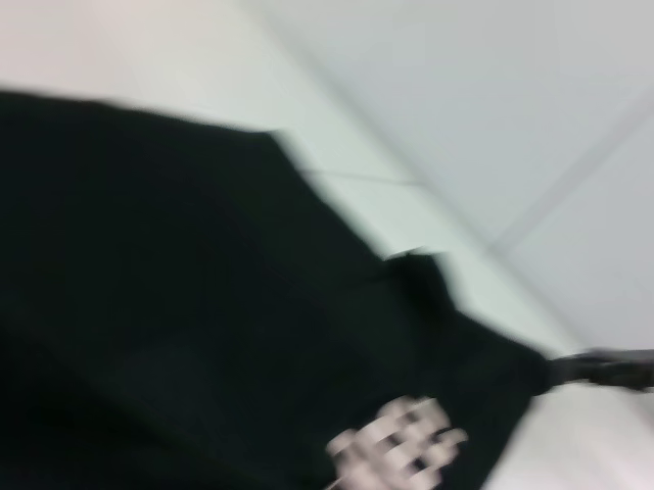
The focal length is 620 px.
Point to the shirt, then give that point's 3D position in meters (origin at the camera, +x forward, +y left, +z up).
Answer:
[185, 307], at (0.371, 0.080, -0.035)

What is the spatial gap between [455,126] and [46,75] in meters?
0.612

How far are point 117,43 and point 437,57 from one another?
0.496 m

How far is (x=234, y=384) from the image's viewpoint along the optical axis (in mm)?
350

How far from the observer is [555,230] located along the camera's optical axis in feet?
2.893

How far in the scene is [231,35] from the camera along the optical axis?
3.189ft

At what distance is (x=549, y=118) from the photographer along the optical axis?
87.6cm

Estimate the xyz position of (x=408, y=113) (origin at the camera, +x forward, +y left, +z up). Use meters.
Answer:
(0.973, -0.137, 0.211)

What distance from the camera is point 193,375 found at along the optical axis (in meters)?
0.335

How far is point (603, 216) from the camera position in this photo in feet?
2.793

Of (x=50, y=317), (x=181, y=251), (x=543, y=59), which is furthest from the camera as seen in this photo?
(x=543, y=59)

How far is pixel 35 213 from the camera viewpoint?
34.4 centimetres

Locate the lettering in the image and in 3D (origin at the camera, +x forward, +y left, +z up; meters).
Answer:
(399, 449), at (0.396, -0.050, -0.127)

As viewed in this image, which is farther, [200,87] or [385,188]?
[385,188]

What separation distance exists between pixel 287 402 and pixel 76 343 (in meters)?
0.127

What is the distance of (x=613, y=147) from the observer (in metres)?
0.840

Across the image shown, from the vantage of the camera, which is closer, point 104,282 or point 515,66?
point 104,282

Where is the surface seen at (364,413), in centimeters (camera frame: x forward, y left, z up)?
(40.4, -2.9, -10.7)

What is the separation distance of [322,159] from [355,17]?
0.340 m
